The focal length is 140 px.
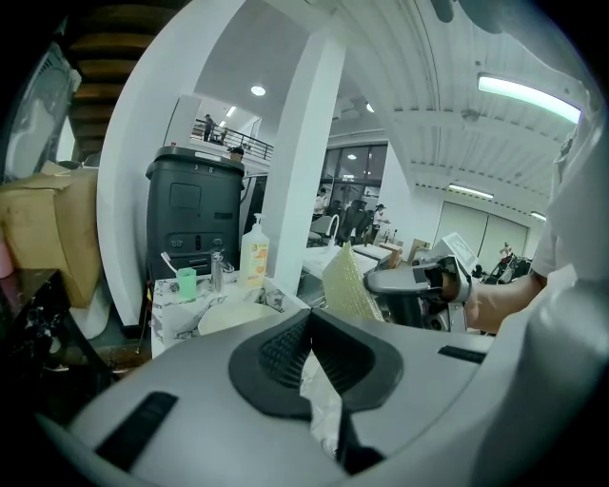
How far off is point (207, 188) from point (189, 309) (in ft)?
2.000

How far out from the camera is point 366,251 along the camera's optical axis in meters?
1.816

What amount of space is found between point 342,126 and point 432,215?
15.652 feet

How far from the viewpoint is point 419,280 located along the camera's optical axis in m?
0.148

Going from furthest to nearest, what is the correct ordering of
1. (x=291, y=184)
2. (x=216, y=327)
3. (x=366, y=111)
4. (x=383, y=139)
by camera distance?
(x=383, y=139) → (x=366, y=111) → (x=291, y=184) → (x=216, y=327)

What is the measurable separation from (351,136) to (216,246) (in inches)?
264.14

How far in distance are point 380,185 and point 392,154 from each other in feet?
4.304

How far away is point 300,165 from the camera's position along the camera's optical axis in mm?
681

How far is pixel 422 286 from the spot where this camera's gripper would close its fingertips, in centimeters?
13.7

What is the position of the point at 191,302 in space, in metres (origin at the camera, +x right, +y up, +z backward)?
(-0.388, -0.216, -0.397)

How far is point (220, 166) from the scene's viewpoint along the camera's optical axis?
2.221ft

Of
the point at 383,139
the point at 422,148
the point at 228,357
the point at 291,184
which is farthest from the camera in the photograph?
the point at 383,139

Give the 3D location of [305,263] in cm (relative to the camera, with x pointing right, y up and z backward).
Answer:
(0.6, -16.6, -99.7)

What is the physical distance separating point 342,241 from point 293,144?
6.952 feet

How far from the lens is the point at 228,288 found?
533 mm

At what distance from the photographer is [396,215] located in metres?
4.639

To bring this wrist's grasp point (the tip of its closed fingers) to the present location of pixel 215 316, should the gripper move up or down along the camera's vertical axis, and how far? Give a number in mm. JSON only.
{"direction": "down", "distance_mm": 216}

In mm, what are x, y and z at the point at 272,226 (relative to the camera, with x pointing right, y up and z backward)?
(-178, 74, -778)

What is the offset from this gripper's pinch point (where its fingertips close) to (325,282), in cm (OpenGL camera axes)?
(2.6, -1.4, -11.7)

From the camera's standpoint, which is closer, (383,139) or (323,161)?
(323,161)

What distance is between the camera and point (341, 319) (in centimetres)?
8.6

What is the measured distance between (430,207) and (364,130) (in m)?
3.609

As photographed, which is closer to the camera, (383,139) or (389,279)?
(389,279)

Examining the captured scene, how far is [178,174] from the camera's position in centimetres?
54.8

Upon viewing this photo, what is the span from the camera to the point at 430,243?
3.893m

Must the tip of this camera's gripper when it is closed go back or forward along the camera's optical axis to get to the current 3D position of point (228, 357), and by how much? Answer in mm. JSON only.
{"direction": "back", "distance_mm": 62}

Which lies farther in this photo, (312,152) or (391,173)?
(391,173)
